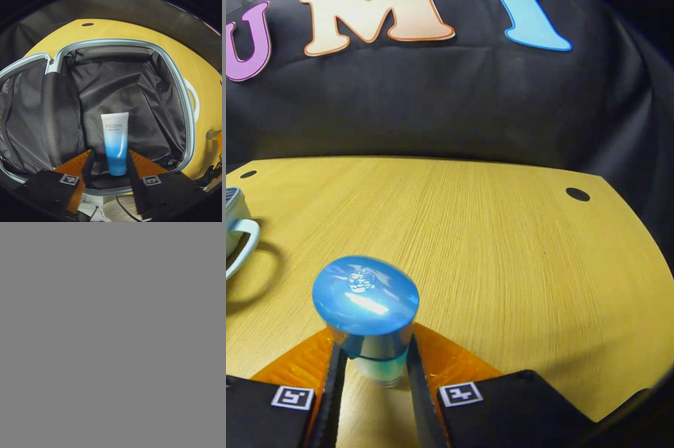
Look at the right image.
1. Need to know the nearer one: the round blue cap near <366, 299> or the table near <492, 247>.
round blue cap
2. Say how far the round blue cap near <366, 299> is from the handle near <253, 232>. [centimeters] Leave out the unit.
25.0
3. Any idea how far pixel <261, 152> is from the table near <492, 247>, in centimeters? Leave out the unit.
75.0
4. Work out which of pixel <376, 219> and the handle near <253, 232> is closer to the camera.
handle near <253, 232>
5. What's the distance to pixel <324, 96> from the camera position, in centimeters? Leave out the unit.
46.1
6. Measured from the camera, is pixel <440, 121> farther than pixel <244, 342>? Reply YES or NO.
YES
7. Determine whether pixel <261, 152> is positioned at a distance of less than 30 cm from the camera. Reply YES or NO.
NO
